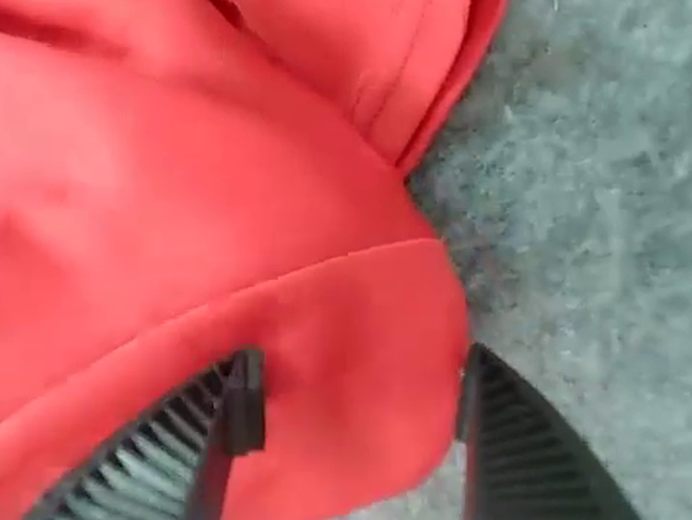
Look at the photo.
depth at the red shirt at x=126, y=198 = 113 mm.
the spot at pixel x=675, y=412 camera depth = 169 mm.
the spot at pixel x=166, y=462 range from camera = 94 mm.
